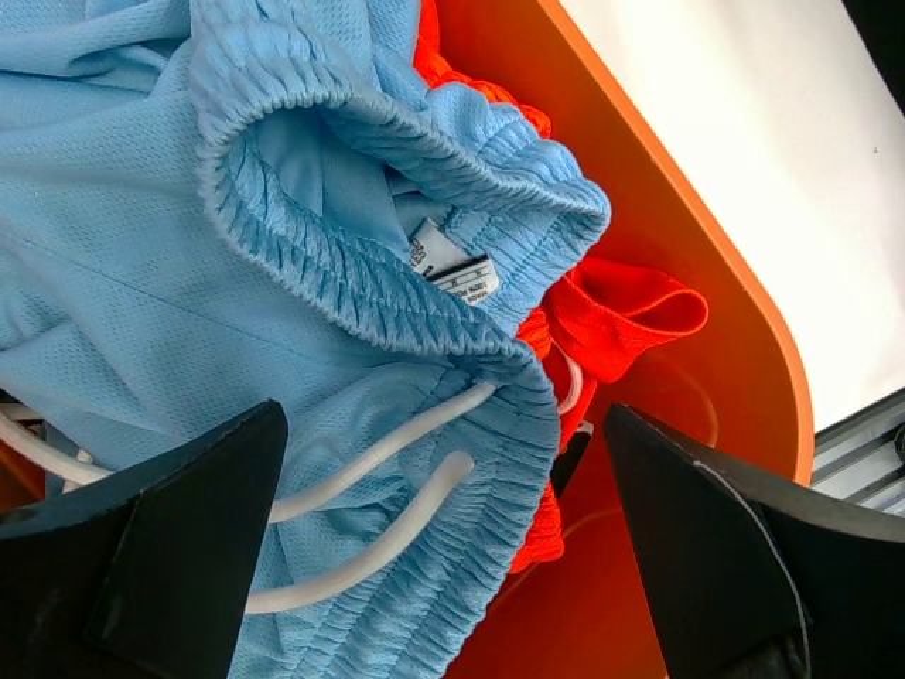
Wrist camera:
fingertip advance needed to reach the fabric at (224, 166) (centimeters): 1.8
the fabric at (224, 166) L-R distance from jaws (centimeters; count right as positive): -4.5
